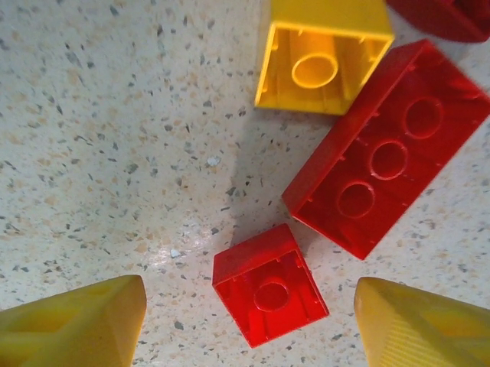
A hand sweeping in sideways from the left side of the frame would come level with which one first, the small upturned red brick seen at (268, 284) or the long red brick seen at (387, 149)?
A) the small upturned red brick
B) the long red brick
A)

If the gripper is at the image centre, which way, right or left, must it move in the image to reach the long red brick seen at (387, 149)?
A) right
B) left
A)

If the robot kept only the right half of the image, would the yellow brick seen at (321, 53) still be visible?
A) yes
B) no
A)

